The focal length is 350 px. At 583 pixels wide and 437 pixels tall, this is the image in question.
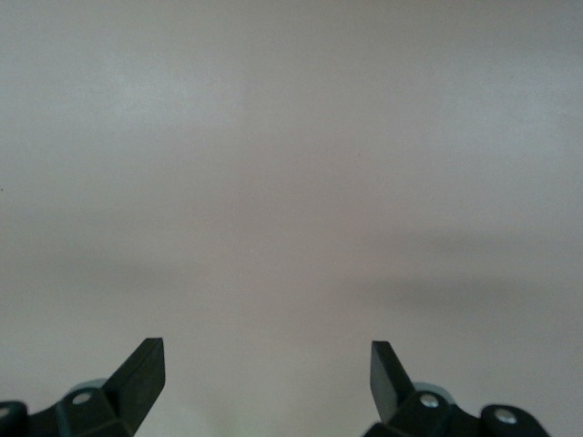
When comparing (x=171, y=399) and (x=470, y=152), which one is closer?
(x=470, y=152)

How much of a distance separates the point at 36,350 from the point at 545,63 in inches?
36.11

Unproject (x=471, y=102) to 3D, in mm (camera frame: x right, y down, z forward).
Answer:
(251, -167, 495)

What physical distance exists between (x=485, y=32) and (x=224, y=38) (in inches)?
14.20

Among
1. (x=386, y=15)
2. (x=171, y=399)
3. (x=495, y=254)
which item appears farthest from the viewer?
(x=171, y=399)

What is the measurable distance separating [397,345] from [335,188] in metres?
0.277

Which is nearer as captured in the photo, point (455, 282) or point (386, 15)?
point (386, 15)

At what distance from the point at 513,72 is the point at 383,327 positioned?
41.9cm

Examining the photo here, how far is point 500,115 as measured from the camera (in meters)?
0.497

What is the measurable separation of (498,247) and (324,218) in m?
0.269

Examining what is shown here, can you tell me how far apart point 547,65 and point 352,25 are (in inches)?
10.74

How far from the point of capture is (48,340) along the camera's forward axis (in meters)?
0.601

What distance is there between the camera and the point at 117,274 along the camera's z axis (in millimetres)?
571

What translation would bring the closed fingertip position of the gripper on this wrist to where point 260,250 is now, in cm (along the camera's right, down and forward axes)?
(-4.1, -1.1, 38.9)

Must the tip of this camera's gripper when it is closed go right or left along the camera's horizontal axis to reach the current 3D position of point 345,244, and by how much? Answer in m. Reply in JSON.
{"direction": "right", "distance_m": 0.091}

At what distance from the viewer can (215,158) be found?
528mm

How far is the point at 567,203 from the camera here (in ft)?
1.694

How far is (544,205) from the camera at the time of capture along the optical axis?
20.41 inches

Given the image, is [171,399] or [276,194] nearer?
[276,194]

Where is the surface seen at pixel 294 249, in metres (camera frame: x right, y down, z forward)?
(0.001, 0.047, 0.550)

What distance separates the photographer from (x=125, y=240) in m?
0.560

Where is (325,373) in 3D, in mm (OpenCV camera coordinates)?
(53, 258, 589)

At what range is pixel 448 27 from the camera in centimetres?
47.8

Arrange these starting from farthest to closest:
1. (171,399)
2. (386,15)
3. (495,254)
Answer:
(171,399) → (495,254) → (386,15)

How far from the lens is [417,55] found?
487 mm

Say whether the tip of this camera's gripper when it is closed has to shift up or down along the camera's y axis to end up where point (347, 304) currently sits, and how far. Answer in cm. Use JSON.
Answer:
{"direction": "down", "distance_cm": 7.5}

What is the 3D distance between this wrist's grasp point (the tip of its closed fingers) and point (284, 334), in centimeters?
43.4
